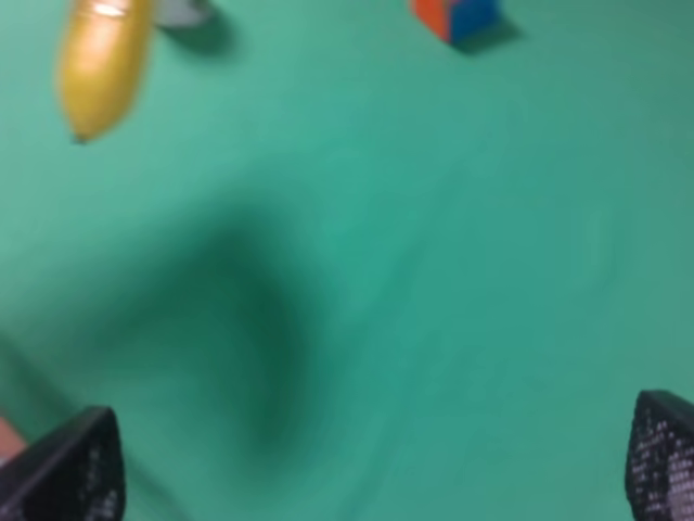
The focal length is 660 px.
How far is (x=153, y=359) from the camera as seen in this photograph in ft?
1.414

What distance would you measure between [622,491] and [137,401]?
0.955ft

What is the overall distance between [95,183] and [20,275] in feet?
0.299

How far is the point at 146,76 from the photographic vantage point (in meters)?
0.589

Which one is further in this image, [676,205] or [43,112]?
[43,112]

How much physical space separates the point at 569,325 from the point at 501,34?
303 mm

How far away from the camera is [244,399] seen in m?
0.413

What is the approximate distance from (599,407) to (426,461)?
0.110 m

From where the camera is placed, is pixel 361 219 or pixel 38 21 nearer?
pixel 361 219

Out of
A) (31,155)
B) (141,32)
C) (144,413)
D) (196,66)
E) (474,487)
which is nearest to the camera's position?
(141,32)

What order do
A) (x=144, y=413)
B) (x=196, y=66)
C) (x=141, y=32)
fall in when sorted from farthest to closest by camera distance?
(x=196, y=66), (x=144, y=413), (x=141, y=32)

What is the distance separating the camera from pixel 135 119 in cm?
55.7

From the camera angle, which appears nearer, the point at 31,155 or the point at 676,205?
the point at 676,205

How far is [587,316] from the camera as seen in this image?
43.9 centimetres

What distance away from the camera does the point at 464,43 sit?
0.603 m

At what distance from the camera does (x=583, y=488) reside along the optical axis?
37.4 centimetres

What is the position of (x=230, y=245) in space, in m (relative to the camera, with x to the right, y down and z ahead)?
(-0.087, -0.011, 0.481)

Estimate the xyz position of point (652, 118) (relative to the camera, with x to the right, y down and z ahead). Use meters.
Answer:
(0.246, -0.116, 0.542)

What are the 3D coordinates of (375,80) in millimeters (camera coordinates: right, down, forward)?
(23, -158, 578)

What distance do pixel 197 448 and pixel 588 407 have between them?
0.774 feet

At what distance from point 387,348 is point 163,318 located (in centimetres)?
15.3

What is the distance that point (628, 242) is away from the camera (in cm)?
47.3

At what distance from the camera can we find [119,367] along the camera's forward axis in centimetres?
42.9
